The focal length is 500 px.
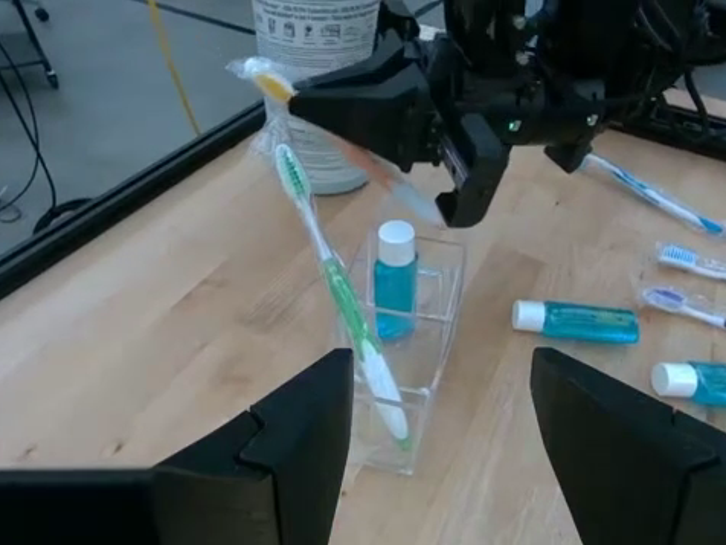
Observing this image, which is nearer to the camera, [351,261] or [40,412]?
[40,412]

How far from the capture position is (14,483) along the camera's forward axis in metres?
0.04

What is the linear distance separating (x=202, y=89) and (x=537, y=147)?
7.616 feet

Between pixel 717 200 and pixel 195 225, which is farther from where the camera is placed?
pixel 717 200

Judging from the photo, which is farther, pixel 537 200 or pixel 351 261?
pixel 537 200

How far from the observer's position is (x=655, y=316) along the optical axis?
0.38m

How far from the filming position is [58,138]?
214.9cm

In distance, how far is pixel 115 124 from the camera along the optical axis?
2.24 meters

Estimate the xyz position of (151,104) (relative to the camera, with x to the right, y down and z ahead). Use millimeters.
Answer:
(-983, -784, 2373)

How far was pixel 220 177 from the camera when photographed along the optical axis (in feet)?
1.65

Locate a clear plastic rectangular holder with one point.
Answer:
[414,342]

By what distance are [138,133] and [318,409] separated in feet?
7.85

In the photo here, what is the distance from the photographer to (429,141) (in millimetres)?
285

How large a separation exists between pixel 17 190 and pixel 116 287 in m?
1.88

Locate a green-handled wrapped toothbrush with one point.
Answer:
[337,289]

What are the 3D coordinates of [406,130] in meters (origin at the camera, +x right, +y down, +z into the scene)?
(0.025, -0.082, 0.285)

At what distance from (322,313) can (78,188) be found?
73.55 inches

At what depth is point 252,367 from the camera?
1.129 feet

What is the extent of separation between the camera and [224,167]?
51.5 cm
